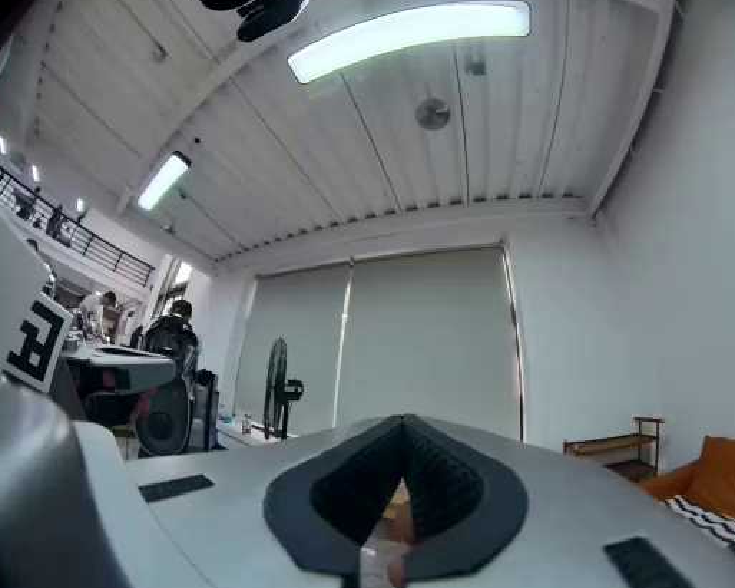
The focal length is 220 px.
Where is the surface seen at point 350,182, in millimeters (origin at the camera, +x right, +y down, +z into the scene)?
(-188, -1069, 2005)

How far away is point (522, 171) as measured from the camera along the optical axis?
4.923 feet

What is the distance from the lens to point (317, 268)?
2848 millimetres

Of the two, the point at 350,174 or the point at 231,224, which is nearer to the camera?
the point at 350,174

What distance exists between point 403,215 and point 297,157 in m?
1.19

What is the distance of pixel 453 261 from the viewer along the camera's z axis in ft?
6.95

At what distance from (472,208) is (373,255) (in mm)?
1197

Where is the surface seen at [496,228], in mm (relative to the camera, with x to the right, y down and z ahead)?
(1263, -678, 1886)

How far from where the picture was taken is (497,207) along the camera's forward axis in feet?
6.00

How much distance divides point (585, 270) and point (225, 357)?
4254mm

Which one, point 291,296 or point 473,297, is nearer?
point 473,297

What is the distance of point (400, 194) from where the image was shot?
2.06 metres

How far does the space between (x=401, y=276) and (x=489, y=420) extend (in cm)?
163.9

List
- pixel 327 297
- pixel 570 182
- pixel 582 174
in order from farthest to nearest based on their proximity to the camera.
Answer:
pixel 327 297, pixel 570 182, pixel 582 174

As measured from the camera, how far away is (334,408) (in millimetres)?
2028

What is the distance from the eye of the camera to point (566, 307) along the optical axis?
1313 millimetres

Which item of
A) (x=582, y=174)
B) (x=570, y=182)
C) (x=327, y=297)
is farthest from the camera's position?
(x=327, y=297)

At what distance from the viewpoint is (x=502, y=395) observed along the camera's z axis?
146.5 centimetres

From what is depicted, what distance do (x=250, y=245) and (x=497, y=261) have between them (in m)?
3.37

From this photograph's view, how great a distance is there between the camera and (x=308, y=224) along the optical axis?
2646 mm

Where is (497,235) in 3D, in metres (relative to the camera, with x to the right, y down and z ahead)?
(1.299, -0.615, 1.918)

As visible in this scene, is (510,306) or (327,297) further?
(327,297)

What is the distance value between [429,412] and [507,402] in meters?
0.69
